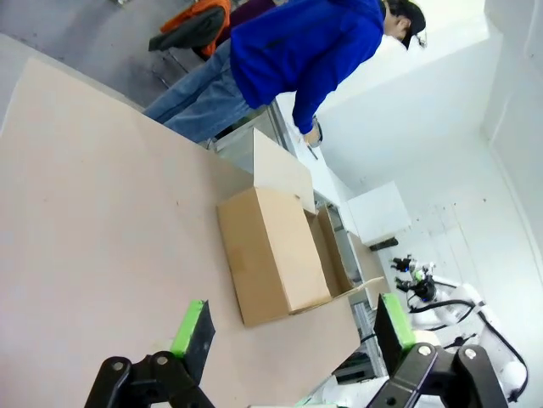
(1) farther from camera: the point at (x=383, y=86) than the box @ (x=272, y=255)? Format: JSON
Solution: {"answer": true}
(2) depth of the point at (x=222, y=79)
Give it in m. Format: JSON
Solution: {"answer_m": 1.236}
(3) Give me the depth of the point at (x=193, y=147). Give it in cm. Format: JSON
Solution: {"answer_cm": 64.1}
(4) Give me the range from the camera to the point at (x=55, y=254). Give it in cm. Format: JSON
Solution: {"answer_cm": 28.7}
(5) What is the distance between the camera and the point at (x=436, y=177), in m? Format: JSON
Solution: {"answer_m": 3.181}
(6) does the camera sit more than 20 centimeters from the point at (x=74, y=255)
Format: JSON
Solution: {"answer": true}
